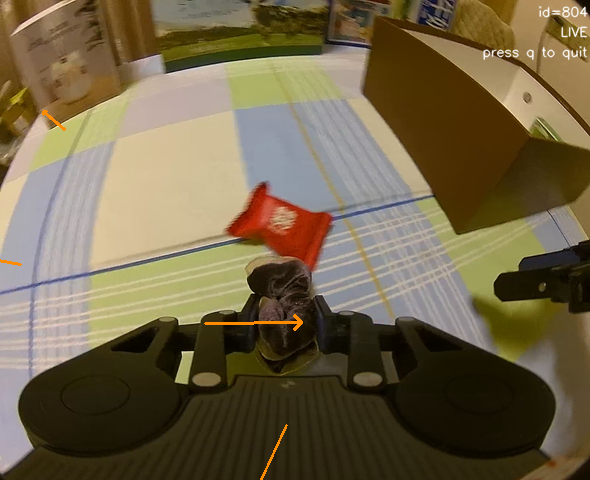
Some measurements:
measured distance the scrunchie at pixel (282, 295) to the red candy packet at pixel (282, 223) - 6.1 cm
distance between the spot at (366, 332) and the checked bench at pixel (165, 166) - 23.6 cm
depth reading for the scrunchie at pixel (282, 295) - 14.2 cm
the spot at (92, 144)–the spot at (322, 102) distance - 29.2 cm
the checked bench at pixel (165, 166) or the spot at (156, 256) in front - the spot at (156, 256)
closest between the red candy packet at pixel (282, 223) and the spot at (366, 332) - the spot at (366, 332)
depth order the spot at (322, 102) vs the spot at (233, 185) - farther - the spot at (322, 102)
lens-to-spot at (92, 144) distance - 26.0 cm
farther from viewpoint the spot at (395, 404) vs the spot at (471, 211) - the spot at (471, 211)
